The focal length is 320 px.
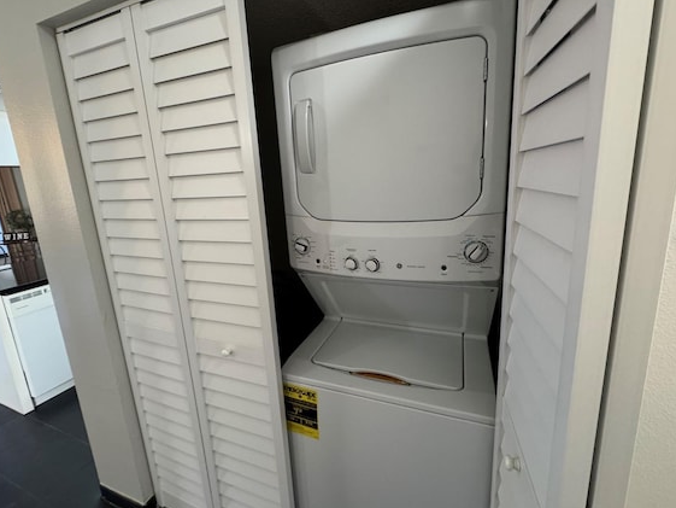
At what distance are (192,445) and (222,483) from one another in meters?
0.20

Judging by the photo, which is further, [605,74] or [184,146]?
[184,146]

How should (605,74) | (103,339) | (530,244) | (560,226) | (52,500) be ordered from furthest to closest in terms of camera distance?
(52,500), (103,339), (530,244), (560,226), (605,74)

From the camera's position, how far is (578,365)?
44 centimetres

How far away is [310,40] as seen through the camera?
0.98 m

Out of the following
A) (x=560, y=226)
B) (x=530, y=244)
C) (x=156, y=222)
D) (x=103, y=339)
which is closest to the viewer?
(x=560, y=226)

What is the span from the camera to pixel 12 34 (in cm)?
108

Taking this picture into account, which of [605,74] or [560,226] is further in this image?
[560,226]

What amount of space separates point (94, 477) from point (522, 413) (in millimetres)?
2293

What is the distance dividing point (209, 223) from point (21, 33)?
956 millimetres

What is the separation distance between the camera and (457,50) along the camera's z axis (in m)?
0.85

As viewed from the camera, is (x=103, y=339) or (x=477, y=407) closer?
(x=477, y=407)

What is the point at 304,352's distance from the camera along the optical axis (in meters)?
1.27

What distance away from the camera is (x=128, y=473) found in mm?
1560

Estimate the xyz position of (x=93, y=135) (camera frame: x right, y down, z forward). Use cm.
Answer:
(-89, -43, 113)

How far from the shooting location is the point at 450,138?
2.99 feet

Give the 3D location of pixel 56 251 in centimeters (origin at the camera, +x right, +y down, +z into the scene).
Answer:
(-117, -1, 130)

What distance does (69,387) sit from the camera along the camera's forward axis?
2.57m

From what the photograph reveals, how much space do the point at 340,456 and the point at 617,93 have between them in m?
1.23

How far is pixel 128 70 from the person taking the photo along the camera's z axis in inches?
39.6

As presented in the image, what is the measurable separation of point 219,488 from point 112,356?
2.36ft

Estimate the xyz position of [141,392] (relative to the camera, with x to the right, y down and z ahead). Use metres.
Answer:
(-0.88, 0.62, 1.45)

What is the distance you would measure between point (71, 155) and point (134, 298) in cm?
59
